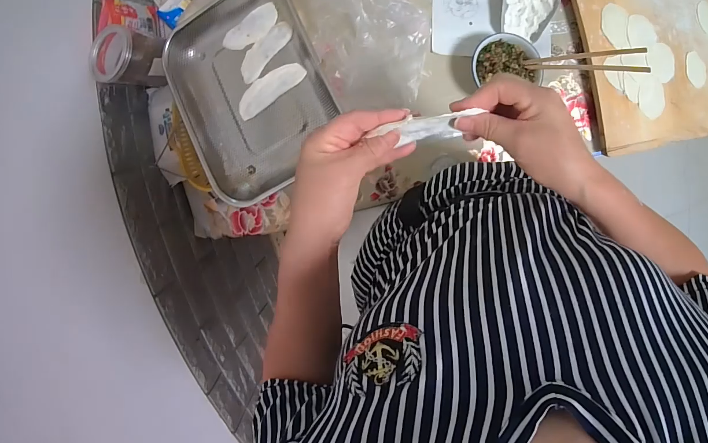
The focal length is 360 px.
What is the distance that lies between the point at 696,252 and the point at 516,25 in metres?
0.452

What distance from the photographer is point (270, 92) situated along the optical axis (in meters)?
0.480

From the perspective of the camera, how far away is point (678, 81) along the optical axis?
1.410 feet

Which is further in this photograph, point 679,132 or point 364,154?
point 679,132

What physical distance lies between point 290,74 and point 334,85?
0.220ft

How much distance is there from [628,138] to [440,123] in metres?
0.463

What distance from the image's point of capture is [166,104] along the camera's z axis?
0.521 metres

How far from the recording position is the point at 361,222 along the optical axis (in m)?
0.622

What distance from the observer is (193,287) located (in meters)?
0.609

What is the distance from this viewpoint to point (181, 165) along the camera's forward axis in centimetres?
52.7

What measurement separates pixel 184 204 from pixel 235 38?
0.327m

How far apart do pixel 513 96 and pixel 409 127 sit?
0.307 feet

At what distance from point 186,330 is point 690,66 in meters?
1.079

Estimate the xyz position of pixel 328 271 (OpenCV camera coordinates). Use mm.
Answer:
(-24, 46, 330)

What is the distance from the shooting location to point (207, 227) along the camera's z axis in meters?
0.645

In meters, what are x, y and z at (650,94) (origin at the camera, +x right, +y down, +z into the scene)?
(0.536, -0.231, 0.449)

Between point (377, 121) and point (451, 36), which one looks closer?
point (377, 121)

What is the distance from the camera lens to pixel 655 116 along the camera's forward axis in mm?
461

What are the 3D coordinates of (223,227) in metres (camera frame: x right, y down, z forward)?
(-0.246, 0.014, 0.639)

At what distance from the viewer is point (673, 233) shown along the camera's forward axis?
24.6 cm
